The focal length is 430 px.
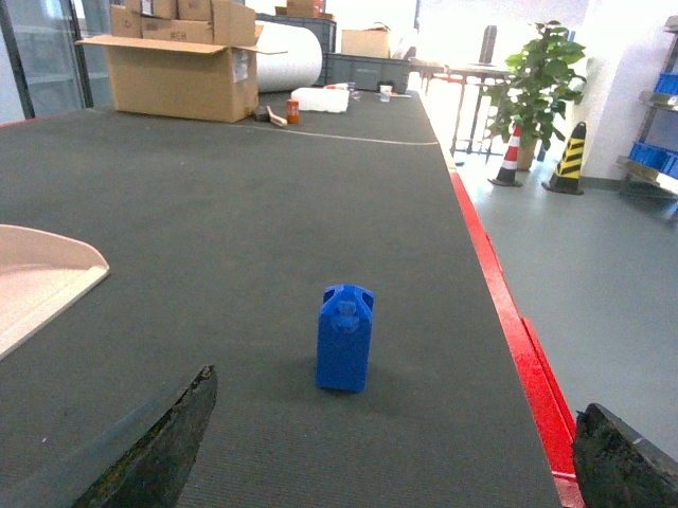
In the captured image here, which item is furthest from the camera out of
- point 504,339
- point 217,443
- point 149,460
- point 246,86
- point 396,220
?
point 246,86

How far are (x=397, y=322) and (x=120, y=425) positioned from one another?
429 mm

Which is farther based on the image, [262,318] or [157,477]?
[262,318]

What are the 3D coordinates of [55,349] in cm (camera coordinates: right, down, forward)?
(-27.6, 8.4, 39.9)

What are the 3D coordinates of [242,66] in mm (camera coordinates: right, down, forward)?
(-320, -596, 1286)

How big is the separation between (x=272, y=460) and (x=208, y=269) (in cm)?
32.1

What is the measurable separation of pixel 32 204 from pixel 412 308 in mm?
662

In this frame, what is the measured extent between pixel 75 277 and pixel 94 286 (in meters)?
0.022

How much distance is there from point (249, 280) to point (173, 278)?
9.6 cm

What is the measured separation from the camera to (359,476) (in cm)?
30.0

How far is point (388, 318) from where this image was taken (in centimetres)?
49.4

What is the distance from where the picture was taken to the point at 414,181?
100.6cm

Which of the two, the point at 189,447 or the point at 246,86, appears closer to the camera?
the point at 189,447

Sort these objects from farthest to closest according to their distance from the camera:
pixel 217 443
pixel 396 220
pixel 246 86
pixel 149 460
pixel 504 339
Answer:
pixel 246 86, pixel 396 220, pixel 504 339, pixel 217 443, pixel 149 460

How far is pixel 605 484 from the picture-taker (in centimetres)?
8.3

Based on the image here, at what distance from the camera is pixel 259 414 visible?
344 mm

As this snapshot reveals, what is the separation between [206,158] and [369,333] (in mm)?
797

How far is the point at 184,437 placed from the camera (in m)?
0.084

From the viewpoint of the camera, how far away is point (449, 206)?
88.7cm

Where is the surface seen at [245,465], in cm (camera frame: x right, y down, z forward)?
(-7.2, 14.4, 29.7)

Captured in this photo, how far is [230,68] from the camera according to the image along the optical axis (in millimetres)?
1194

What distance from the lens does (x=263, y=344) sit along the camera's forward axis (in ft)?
1.414

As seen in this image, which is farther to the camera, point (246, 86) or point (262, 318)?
point (246, 86)
